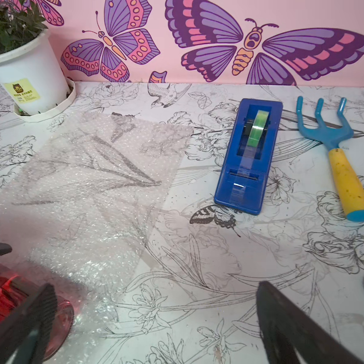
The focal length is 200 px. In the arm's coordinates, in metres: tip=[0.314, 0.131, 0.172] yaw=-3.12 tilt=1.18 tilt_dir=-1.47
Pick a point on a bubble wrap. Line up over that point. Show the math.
Bubble wrap: at (95, 176)
Spot straight below the gripper: (184, 335)
Error right in the image ≈ -0.139 m
Error up in the image ≈ 0.217 m
Image right, in the arm's axes = (cos(yaw), sin(yaw)) = (cos(-3.12), sin(-3.12)) = (-1.000, -0.022)
Image up, in the arm's axes = (-sin(yaw), cos(yaw)) = (0.022, -1.000)
Move = error right × image right + error up × image up = -0.139 × (-1.000, -0.022) + 0.217 × (0.022, -1.000) = (0.144, -0.214) m
Goal = tip + move = (0.314, 0.131) + (0.144, -0.214) = (0.458, -0.083) m
Distance to move = √(0.144² + (-0.214)²) = 0.258 m
Lined up before moving (within 0.02 m)? 0.258 ≥ 0.02, so no
